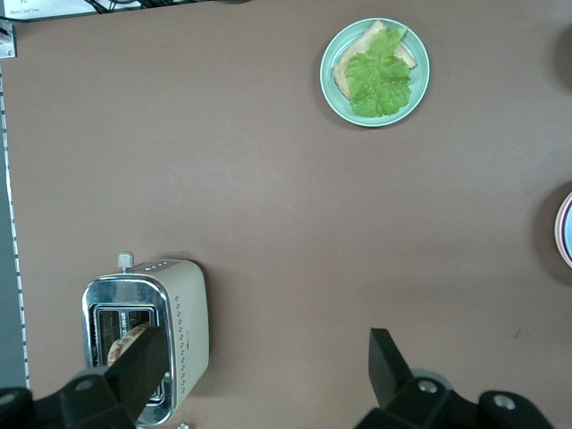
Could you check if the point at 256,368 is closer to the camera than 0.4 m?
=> no
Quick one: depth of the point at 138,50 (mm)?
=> 707 mm
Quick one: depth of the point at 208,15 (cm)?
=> 68.7 cm
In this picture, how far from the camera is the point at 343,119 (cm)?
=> 66.7 cm
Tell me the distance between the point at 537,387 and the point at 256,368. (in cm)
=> 53.9 cm
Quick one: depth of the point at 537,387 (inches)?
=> 25.5 in
